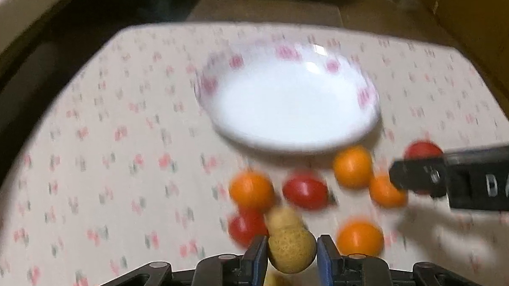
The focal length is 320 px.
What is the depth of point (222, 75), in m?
0.329
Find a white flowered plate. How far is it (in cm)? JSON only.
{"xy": [277, 97], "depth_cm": 33.5}
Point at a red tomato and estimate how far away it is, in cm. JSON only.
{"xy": [247, 225], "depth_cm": 21.5}
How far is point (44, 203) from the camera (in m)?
0.218
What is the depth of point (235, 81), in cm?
33.6
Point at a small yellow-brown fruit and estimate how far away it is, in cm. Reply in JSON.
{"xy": [291, 246], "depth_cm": 14.2}
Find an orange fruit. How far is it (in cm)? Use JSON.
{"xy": [352, 166], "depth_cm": 25.7}
